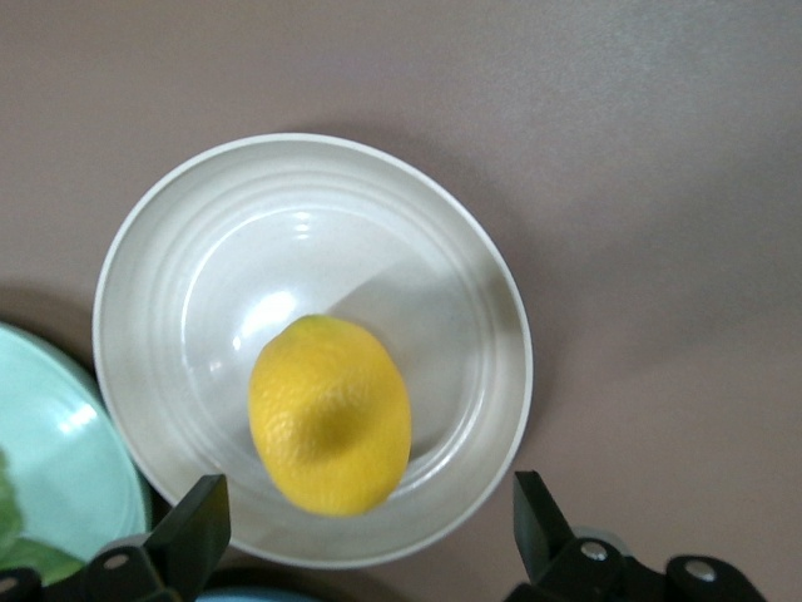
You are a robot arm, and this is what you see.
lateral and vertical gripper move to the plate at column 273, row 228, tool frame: 5 centimetres to the left / 9 centimetres up
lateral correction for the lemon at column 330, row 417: Left
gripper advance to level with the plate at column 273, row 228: 6 centimetres
